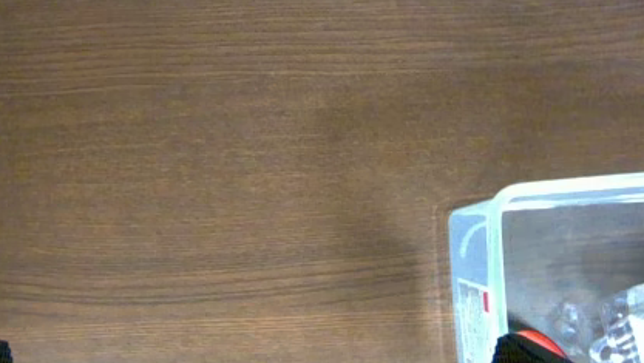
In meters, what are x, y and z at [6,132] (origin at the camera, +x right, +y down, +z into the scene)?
(-0.241, -0.038, 0.356)

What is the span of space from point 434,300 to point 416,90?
0.516 feet

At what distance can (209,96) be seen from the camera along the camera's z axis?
375 mm

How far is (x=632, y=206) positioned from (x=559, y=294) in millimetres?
86

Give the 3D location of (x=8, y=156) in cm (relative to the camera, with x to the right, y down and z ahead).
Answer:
(-23.9, -1.9, 35.4)

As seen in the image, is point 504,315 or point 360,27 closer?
point 504,315

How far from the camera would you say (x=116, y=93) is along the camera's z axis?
0.368 m

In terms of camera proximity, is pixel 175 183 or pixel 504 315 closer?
pixel 504 315

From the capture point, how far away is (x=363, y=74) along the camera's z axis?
0.390 metres

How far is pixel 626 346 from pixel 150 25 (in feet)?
1.370

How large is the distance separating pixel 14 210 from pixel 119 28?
0.161 meters

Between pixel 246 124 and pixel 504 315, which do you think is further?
pixel 246 124

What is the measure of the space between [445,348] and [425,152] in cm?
14.4

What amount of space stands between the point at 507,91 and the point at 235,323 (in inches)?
10.56

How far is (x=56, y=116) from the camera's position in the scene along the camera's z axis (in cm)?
36.1

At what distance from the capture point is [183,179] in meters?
0.367

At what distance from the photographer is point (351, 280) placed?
37.4cm

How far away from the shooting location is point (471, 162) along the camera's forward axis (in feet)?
1.286

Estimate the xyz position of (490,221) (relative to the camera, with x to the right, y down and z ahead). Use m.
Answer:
(0.089, 0.022, 0.283)

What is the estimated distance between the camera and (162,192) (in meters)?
0.365

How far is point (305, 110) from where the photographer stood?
1.254ft
